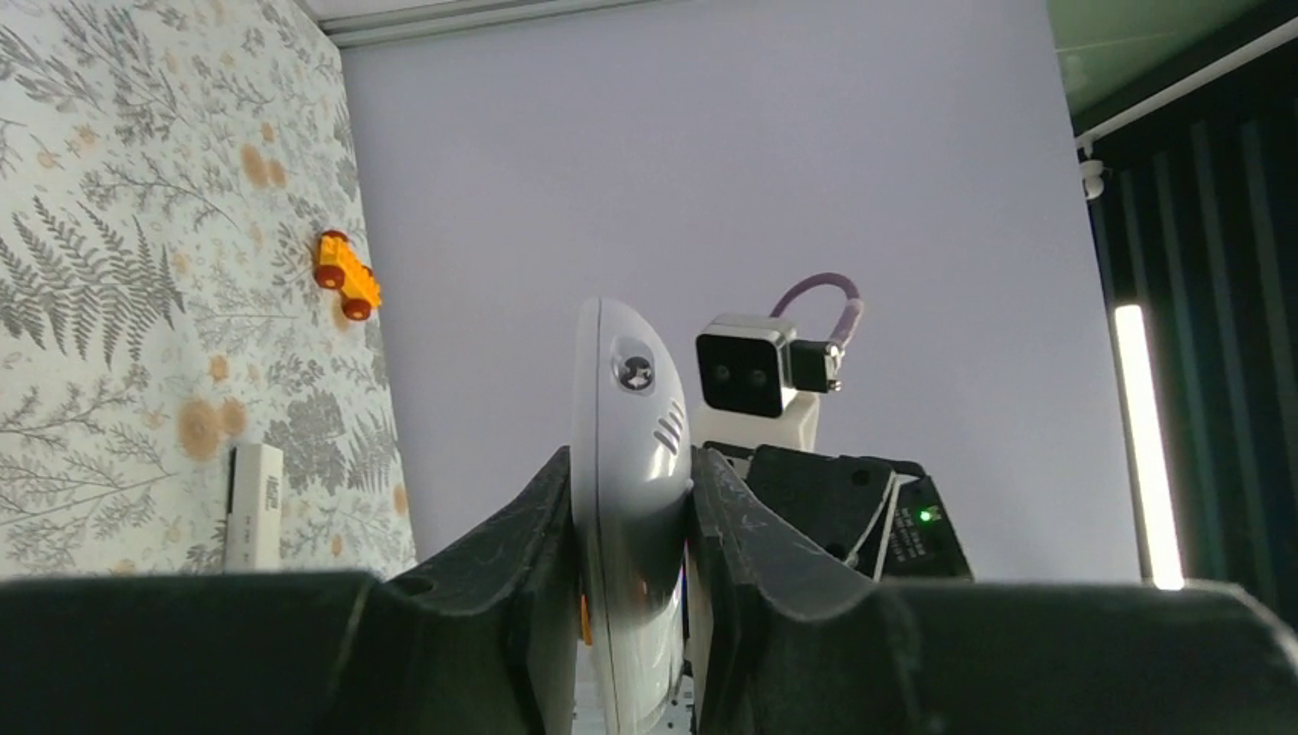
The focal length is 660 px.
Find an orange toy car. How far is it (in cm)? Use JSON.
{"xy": [345, 274], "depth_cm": 69.8}
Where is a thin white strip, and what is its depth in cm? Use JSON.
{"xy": [1156, 478], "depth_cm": 216.0}
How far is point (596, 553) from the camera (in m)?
0.115
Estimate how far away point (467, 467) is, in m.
0.863
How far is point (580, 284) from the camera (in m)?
0.869
